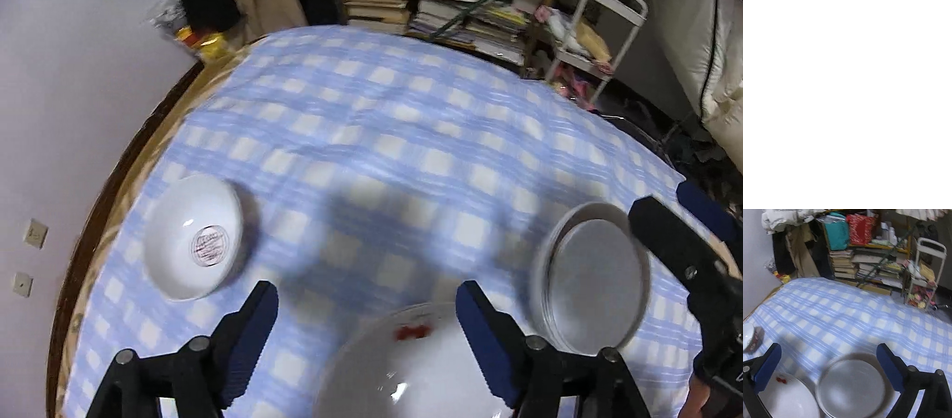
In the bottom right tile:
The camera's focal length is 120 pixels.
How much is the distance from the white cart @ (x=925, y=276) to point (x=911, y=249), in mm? 230 mm
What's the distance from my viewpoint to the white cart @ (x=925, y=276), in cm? 59.4 cm
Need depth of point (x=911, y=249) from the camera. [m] 0.651 m
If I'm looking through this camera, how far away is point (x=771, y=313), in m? 0.373 m
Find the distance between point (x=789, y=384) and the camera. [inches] 7.9 in
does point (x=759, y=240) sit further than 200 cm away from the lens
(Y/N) N
